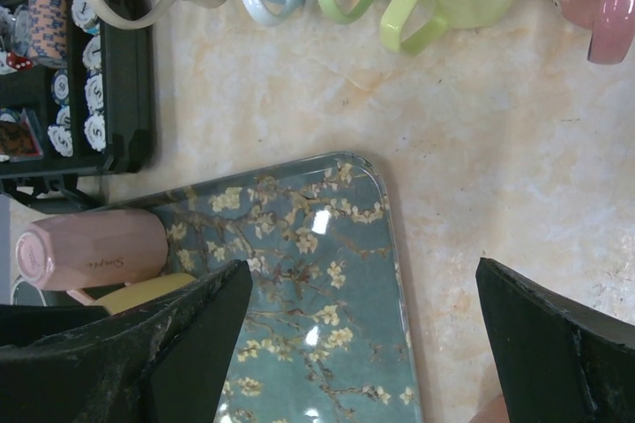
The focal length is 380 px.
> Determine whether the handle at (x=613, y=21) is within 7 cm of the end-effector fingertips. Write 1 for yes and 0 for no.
0
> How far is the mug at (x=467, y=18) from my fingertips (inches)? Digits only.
8.1
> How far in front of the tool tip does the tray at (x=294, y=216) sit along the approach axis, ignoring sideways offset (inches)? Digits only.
6.2
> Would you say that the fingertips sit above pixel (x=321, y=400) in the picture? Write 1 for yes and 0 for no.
1
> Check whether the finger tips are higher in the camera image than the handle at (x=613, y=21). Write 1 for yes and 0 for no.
0
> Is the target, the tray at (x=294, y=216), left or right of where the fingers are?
left
